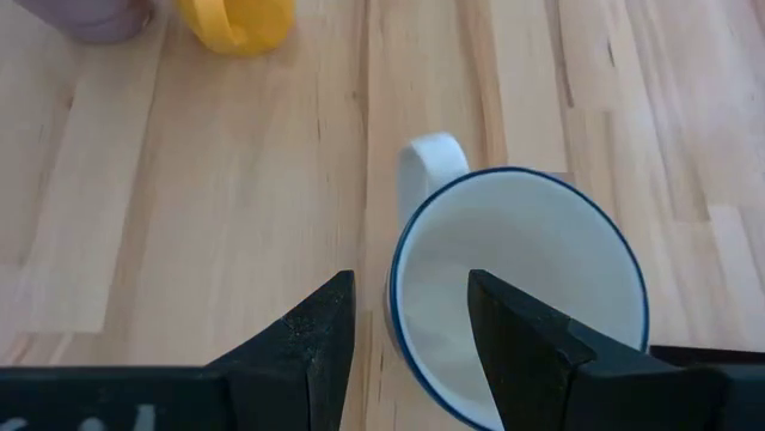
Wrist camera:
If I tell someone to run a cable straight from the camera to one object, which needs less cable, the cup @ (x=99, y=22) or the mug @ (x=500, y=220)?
the mug

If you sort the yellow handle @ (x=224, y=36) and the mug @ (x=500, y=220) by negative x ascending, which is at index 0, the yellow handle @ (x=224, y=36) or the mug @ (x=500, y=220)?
the mug

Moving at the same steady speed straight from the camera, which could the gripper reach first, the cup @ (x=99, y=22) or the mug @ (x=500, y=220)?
the mug

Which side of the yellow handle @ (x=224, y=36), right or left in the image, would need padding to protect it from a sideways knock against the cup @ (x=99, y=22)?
left

